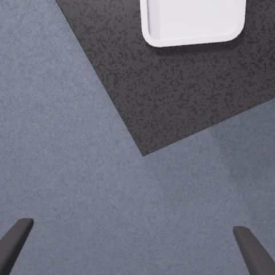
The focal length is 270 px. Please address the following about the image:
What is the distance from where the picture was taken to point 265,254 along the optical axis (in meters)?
0.124

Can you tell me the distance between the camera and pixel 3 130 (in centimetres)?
128.1

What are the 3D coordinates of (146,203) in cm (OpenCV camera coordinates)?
(5.0, 35.2, 143.5)

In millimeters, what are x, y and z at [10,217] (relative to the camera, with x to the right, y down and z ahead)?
(-707, 440, 1481)

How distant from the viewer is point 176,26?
37.2 centimetres

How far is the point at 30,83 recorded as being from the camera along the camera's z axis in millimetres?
1192

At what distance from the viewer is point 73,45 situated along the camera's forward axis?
44.36 inches

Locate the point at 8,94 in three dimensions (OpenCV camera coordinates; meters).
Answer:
(-0.586, -0.196, 1.211)

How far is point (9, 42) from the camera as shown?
3.690 feet

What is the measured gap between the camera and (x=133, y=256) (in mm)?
1584

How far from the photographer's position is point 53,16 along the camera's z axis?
108.5 centimetres

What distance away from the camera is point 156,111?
1.389ft
